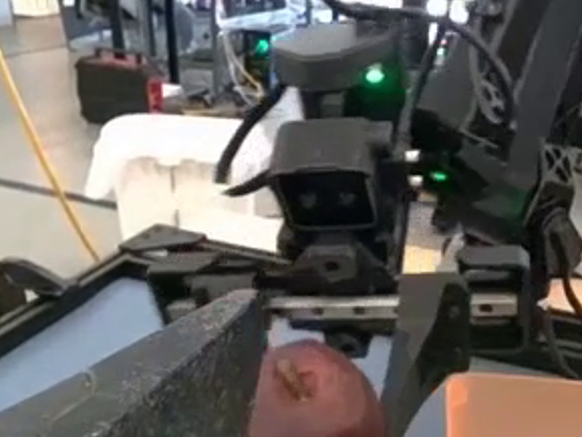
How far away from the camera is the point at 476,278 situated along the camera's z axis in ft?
0.987

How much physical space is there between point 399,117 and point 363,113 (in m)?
0.019

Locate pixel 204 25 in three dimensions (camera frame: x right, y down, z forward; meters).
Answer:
(-0.588, -1.367, 4.774)

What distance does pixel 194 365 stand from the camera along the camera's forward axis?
0.085 meters

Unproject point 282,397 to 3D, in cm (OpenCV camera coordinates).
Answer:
(-0.2, 6.7, 24.9)

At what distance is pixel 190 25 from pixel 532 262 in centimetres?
453.5

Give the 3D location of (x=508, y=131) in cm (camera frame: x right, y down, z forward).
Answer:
(13.7, -5.5, 39.6)

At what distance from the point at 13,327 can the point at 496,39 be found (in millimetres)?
430

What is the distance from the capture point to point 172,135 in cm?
194.2

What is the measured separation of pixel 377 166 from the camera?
303 mm

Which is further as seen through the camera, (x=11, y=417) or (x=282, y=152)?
(x=282, y=152)

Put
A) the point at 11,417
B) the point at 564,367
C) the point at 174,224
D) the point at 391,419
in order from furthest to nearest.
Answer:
the point at 174,224
the point at 564,367
the point at 391,419
the point at 11,417

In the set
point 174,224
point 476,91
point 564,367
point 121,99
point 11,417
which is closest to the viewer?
point 11,417

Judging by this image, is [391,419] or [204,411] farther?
[391,419]

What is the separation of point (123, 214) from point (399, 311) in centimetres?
178.3

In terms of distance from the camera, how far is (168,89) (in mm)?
4307

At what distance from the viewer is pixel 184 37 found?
186.09 inches

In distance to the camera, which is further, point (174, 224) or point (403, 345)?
point (174, 224)

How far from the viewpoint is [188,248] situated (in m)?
0.672

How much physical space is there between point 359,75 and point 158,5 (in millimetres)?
4410

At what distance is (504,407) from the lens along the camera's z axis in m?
0.379

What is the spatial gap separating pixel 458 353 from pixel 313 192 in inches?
3.96

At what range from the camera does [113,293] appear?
62.5 cm
